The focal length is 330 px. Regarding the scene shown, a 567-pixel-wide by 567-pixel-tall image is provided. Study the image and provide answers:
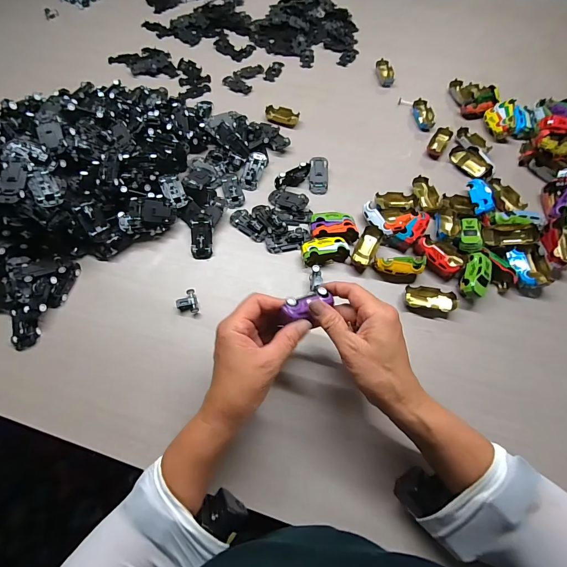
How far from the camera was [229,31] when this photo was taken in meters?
0.713

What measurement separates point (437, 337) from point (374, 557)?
0.854 ft

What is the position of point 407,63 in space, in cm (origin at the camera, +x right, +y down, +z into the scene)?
(25.8, -46.4, 67.5)

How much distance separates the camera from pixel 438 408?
0.300 meters

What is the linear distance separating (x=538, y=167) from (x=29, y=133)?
78.7 centimetres

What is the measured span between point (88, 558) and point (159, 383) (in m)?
0.162

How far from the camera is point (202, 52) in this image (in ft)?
2.195

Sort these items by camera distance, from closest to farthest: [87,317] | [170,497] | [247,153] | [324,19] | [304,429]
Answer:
1. [170,497]
2. [304,429]
3. [87,317]
4. [247,153]
5. [324,19]

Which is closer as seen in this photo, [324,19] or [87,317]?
[87,317]

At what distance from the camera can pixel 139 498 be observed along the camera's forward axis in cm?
28.8

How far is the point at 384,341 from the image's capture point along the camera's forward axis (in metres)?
0.299

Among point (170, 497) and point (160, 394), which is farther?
point (160, 394)

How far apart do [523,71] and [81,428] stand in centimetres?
101.5

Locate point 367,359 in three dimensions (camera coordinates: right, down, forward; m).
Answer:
(0.072, 0.066, 0.295)

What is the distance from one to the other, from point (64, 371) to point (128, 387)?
0.288ft

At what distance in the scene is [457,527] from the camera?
29.8cm

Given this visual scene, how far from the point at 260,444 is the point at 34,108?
568 millimetres

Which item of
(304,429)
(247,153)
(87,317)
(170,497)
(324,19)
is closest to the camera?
(170,497)

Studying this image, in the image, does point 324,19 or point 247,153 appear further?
point 324,19

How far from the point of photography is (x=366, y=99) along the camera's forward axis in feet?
2.079

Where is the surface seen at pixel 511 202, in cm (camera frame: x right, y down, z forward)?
(35.3, -12.9, 52.5)

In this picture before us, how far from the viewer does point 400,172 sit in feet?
1.832

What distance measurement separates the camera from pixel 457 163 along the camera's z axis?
569mm
